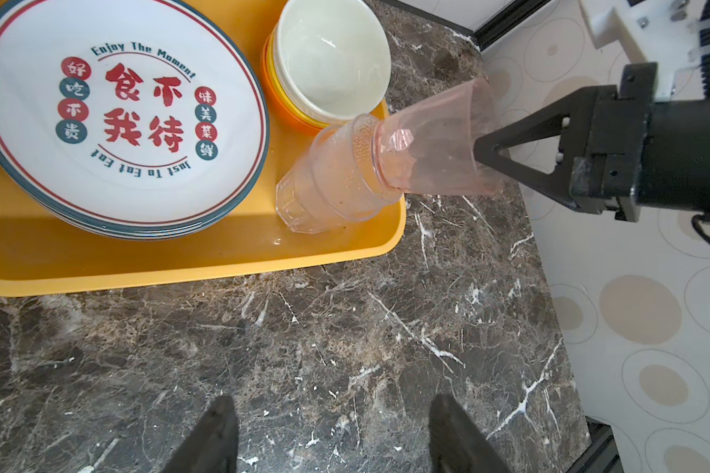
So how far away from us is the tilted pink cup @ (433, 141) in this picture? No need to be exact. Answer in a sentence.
In this image, the depth of the tilted pink cup @ (433, 141) is roughly 24 centimeters.
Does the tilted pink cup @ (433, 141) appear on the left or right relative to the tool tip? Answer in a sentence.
With respect to the fingers, the tilted pink cup @ (433, 141) is located on the right.
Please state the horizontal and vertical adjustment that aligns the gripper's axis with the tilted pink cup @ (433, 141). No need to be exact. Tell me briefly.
Shift 7 centimeters right and 2 centimeters up.
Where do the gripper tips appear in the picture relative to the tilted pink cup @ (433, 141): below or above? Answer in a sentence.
The gripper tips appear below the tilted pink cup @ (433, 141) in the picture.
